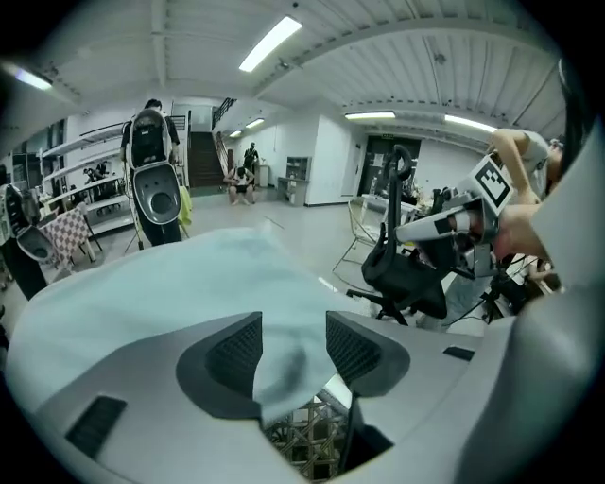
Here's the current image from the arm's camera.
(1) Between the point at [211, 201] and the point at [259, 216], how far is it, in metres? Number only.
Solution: 1.4
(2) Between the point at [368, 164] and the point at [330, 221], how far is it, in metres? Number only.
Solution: 3.5
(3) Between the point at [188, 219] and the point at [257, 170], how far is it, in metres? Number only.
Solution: 3.5
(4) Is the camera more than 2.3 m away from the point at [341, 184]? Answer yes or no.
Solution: yes
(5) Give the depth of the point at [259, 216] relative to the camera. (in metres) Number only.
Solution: 2.8
